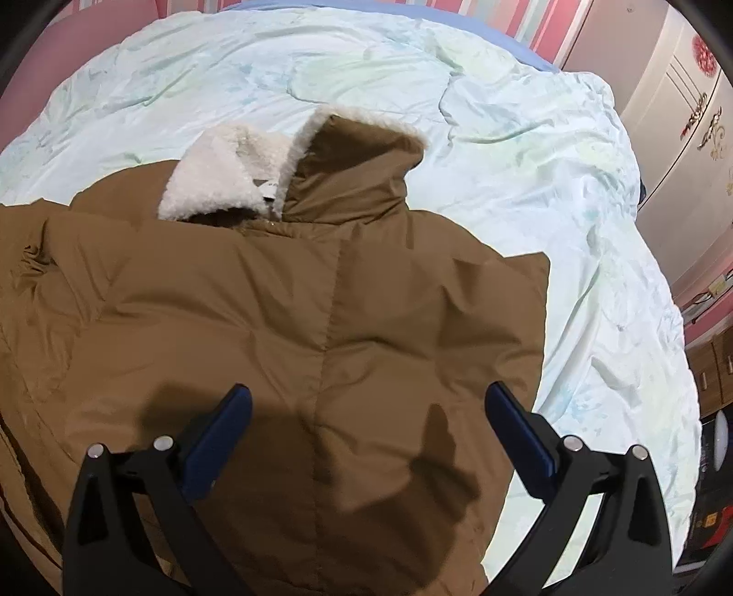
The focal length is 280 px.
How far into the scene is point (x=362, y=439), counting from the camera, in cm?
Depth: 13.4 cm.
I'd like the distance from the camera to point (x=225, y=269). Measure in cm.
The camera is 16.4 cm from point (x=225, y=269).
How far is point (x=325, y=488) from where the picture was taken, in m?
Roughly 0.116 m from the viewpoint.
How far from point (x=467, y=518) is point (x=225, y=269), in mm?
It's about 203 mm.
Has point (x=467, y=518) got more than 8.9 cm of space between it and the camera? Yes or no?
yes
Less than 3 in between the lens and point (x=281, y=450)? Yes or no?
no
